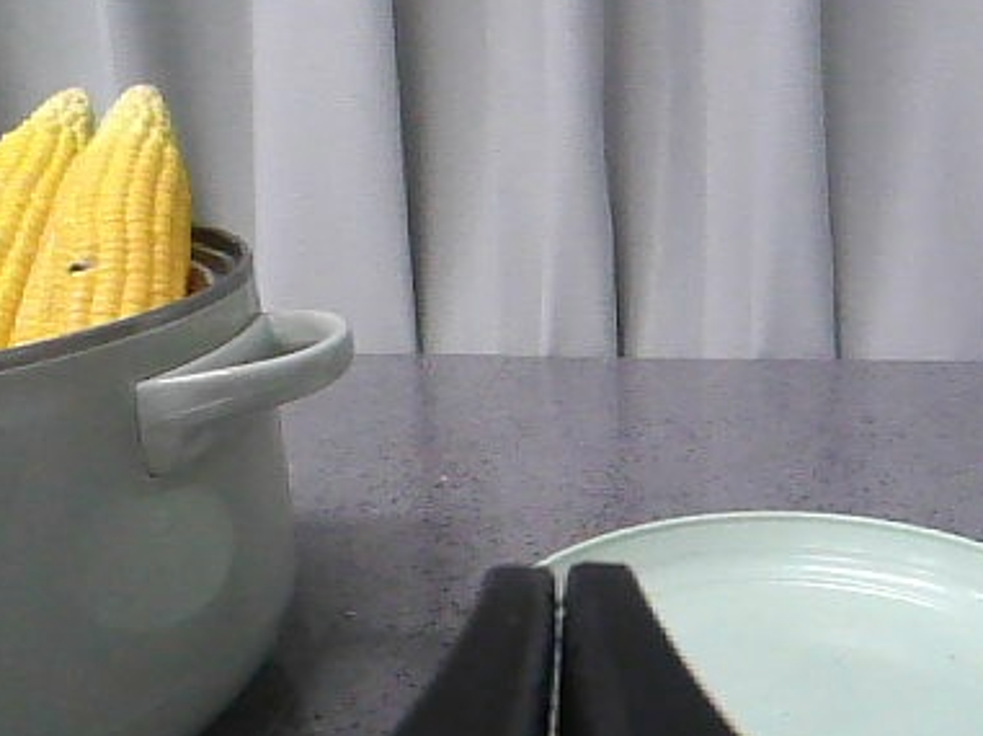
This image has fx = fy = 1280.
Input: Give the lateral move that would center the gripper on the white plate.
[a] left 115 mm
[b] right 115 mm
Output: b
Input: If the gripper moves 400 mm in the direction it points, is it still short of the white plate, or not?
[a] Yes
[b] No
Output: b
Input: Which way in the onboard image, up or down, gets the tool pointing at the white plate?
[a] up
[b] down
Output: b
